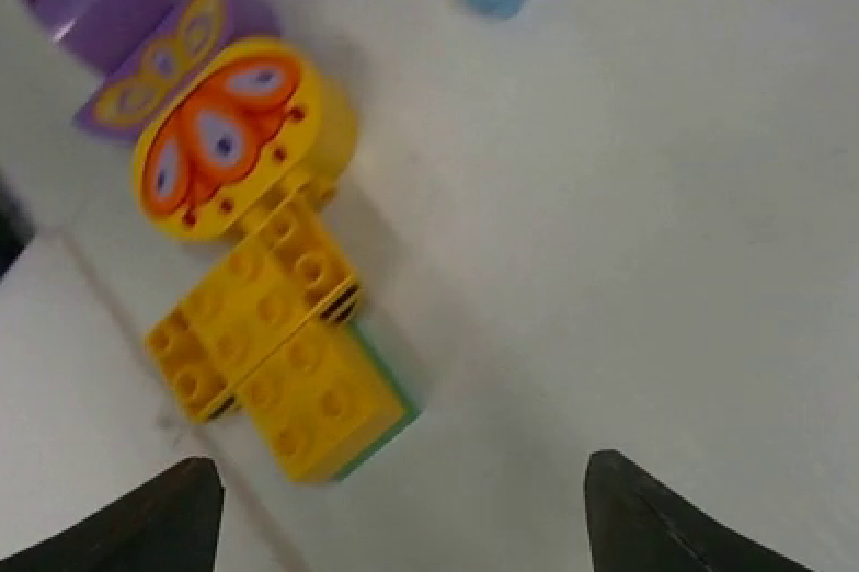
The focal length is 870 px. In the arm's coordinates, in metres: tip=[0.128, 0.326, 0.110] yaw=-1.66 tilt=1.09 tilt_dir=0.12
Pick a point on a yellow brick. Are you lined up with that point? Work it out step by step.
Yellow brick: pixel (318, 399)
Where the gripper would land, going straight down: (537, 487)
Gap right in the picture ~ -0.050 m
Gap up in the picture ~ 0.023 m
Picture right, in the arm's axes = (cos(yaw), sin(yaw)) = (cos(-1.66), sin(-1.66)) = (-0.089, -0.996)
Picture up, in the arm's axes = (-sin(yaw), cos(yaw)) = (0.996, -0.089)
Move = gap right * picture right + gap up * picture up = -0.050 * (-0.089, -0.996) + 0.023 * (0.996, -0.089) = (0.027, 0.048) m
New position = tip + move = (0.128, 0.326) + (0.027, 0.048) = (0.155, 0.374) m
Distance to move = sqrt(0.027**2 + 0.048**2) = 0.055 m
Lined up (within 0.02 m)? 0.055 >= 0.02, so no
